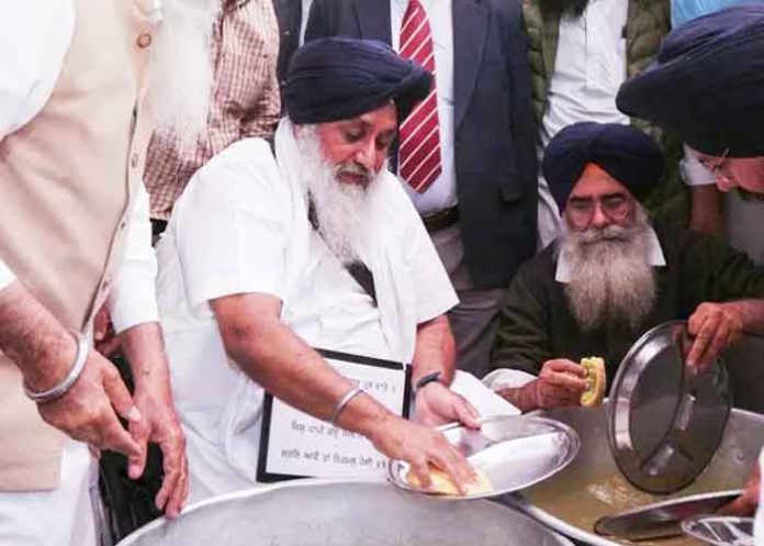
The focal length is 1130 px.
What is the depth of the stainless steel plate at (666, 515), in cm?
143.6
